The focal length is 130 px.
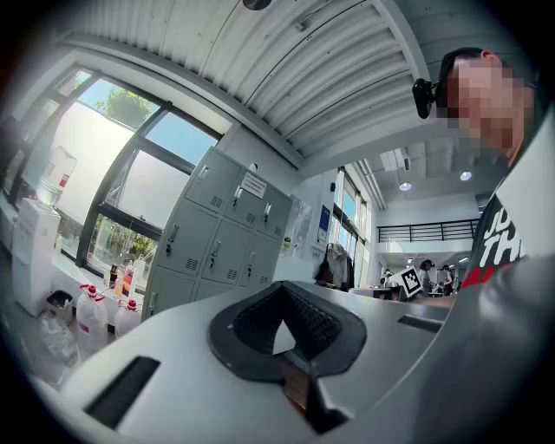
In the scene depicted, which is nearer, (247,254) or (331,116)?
(247,254)

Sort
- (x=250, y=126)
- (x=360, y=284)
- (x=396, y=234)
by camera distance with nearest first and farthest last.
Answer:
(x=250, y=126) < (x=360, y=284) < (x=396, y=234)

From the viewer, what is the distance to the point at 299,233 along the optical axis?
1.47 meters

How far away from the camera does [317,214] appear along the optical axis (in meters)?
2.40

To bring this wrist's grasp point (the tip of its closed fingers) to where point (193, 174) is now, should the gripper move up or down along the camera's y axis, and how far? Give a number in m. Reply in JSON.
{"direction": "up", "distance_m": 0.369}

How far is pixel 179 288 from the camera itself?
0.66 meters

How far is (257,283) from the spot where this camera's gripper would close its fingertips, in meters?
1.04

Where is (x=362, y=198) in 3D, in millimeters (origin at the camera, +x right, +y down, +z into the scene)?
(3835, -1031, 5395)

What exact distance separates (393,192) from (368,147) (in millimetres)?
5703

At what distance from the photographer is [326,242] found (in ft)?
8.21

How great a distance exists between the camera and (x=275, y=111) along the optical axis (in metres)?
1.46

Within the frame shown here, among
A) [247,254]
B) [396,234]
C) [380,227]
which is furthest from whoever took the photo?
[380,227]

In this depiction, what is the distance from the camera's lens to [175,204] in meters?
0.70

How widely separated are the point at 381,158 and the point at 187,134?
223.82 inches

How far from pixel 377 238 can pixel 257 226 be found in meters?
6.78

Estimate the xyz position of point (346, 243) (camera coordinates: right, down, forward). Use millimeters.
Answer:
(2123, 713, 3805)

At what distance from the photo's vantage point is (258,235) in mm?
1073

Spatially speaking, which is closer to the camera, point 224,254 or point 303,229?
point 224,254

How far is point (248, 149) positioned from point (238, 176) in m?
0.83

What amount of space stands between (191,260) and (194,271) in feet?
0.26

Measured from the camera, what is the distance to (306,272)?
4.363 ft

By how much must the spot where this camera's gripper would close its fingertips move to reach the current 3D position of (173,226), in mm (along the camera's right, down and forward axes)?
(-659, -14, 580)

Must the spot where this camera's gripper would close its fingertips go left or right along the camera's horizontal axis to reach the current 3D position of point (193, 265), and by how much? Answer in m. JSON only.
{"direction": "left", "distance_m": 0.558}

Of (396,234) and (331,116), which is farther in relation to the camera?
(396,234)

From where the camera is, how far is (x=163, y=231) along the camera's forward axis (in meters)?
0.65

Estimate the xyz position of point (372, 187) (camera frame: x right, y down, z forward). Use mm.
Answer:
(4085, -1430, 4914)

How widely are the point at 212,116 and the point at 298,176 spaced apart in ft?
5.17
